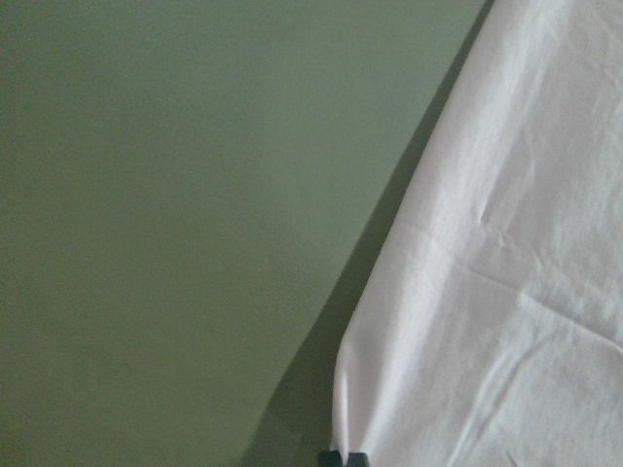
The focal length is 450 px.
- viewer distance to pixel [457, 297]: 20 cm.
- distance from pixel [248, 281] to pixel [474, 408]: 11 cm.
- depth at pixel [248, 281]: 19 cm.
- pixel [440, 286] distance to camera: 20 cm.
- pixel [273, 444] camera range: 18 cm.
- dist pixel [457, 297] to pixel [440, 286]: 1 cm.
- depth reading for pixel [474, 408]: 19 cm.
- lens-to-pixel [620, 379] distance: 20 cm.
